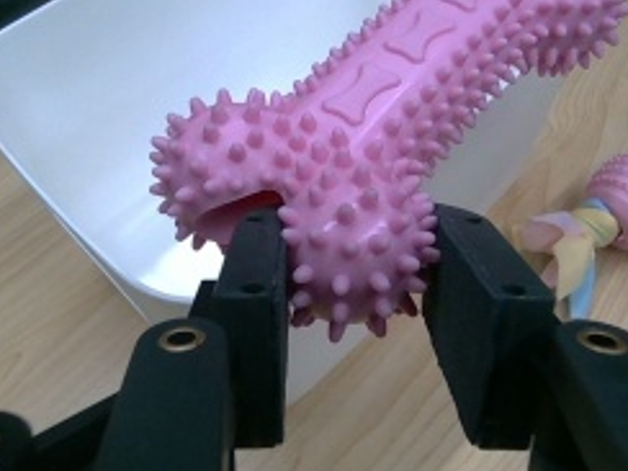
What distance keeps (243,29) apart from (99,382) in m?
0.220

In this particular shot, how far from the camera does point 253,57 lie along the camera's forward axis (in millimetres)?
355

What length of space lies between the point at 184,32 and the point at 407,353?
0.216m

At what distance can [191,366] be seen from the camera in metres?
0.065

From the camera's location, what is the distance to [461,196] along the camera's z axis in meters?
0.267

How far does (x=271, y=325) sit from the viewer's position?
0.075 meters

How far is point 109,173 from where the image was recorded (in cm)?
32.0

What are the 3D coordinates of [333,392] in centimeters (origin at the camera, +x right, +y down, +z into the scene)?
(1.0, 8.2, 29.6)

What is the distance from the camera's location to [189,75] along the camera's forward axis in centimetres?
32.7

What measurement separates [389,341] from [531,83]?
15.1 cm

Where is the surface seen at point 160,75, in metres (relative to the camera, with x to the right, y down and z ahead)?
(-0.087, -0.090, 0.311)

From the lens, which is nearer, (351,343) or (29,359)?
(351,343)

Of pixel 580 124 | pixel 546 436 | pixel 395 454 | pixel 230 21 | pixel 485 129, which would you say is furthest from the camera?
pixel 580 124

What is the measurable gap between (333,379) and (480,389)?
0.748ft

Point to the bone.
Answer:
(389, 155)

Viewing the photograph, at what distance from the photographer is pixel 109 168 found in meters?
0.319

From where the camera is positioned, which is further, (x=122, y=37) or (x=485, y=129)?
(x=122, y=37)

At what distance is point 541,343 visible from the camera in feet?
0.246
